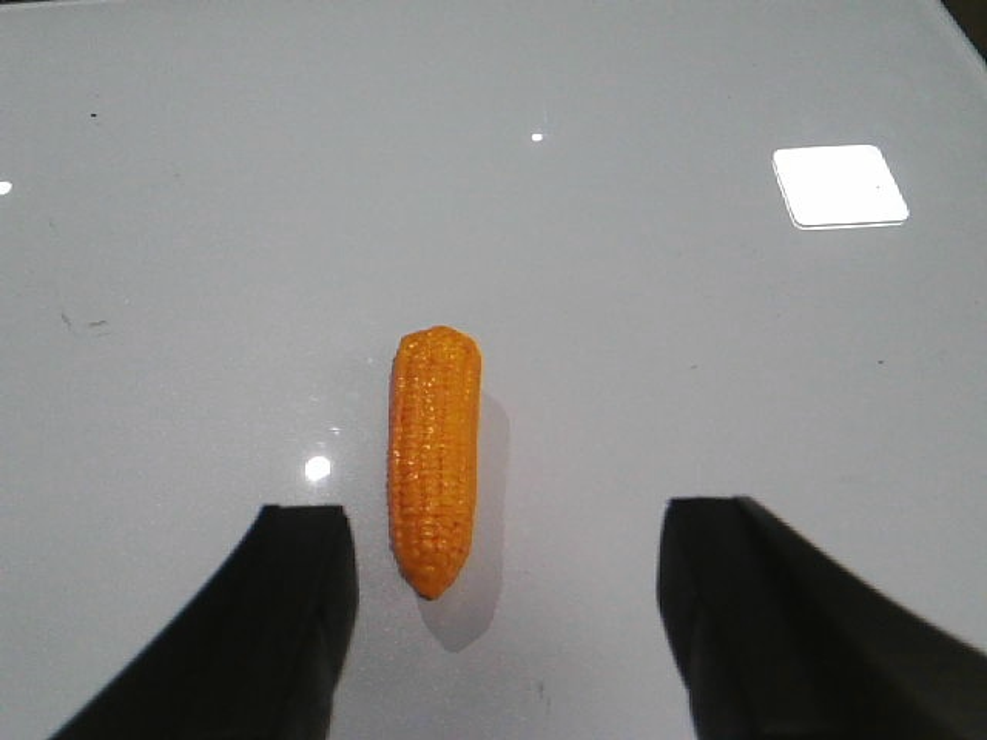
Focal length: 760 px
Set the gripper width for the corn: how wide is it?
It's about 4cm across.
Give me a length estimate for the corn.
Roughly 13cm at its longest.
